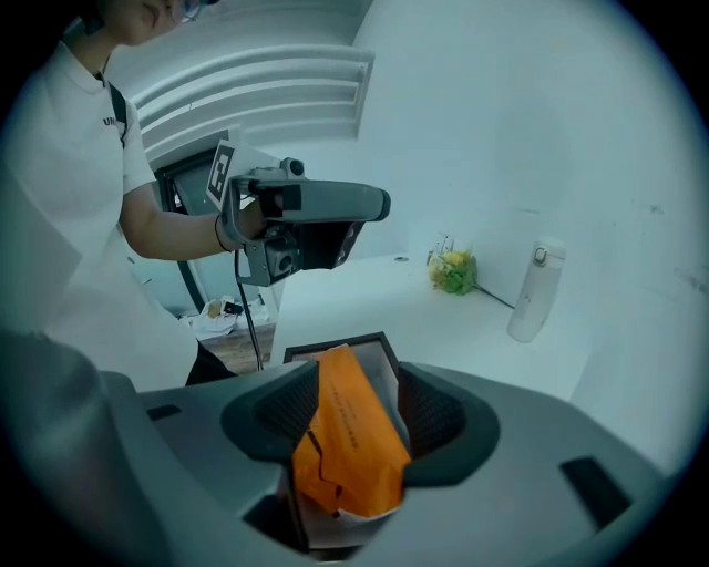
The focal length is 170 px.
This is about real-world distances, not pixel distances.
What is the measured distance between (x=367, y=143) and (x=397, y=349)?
1246 mm

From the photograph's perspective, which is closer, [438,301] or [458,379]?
[458,379]

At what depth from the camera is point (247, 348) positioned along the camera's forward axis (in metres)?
1.192

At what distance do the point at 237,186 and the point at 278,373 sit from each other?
152 mm

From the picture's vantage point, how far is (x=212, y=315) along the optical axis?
1.340m

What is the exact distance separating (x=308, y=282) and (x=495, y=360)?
1.841ft

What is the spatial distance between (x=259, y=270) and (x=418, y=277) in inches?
19.55

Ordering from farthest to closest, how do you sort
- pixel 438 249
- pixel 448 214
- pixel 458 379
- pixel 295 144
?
1. pixel 295 144
2. pixel 438 249
3. pixel 448 214
4. pixel 458 379

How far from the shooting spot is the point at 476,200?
15.24 inches

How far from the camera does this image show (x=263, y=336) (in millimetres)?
1299

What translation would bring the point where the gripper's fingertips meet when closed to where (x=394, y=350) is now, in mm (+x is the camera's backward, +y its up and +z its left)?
(-189, -74, -81)

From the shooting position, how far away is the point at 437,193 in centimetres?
53.3

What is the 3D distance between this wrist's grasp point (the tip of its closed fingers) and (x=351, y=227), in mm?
115

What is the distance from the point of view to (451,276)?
43.2 centimetres

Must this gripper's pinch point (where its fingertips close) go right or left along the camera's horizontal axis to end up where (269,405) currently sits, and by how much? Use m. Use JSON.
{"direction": "left", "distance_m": 0.028}

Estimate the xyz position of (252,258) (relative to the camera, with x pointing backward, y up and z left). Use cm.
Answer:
(-16.0, 2.5, 10.9)

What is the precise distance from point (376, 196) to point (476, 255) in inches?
18.79

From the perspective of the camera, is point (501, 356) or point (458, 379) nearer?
point (458, 379)

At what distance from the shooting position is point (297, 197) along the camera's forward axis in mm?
109

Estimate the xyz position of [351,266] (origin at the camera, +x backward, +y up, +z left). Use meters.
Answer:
(-0.685, 0.067, 0.014)

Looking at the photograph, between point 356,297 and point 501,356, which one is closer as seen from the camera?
point 501,356

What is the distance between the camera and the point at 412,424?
0.077m

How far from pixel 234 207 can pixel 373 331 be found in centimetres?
31.7

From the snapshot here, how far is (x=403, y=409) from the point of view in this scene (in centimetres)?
8.8

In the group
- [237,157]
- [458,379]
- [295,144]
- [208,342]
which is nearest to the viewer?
[458,379]

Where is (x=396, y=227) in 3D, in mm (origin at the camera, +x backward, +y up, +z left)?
(-869, 299, -223)

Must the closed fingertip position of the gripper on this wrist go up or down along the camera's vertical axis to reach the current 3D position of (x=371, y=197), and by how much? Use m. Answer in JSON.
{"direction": "up", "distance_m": 0.111}
